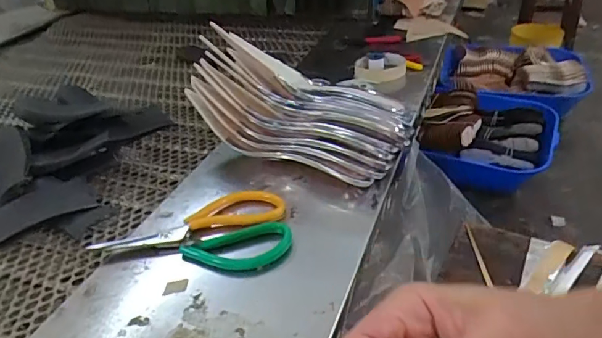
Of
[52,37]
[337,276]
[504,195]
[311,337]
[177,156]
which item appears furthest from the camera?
[504,195]

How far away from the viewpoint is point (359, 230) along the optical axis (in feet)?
1.515

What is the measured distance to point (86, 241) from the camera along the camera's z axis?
0.510 meters

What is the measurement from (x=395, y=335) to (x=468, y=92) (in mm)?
1737

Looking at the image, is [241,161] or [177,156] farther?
[177,156]

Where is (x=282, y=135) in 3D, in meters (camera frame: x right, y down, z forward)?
(-0.021, -0.038, 0.529)

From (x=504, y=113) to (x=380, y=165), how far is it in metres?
1.385

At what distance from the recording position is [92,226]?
1.725 ft

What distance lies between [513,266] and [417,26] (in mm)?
464

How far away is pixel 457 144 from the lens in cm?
156.9

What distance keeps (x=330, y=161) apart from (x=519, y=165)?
3.915ft

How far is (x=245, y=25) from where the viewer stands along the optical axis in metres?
1.029

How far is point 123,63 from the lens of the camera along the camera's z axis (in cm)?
94.0

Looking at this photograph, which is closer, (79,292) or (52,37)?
(79,292)

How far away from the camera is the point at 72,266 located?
47.5 cm

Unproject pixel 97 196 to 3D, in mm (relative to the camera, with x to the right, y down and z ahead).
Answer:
(-247, 33, 565)

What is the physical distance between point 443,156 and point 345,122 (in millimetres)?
1033

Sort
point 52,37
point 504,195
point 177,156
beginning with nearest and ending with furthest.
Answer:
1. point 177,156
2. point 52,37
3. point 504,195

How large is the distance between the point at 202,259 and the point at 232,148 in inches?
6.23

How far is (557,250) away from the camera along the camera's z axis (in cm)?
74.1

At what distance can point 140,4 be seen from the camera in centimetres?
99.2

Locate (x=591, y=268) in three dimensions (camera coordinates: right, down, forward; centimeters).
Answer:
(45.0, 15.4, 71.9)
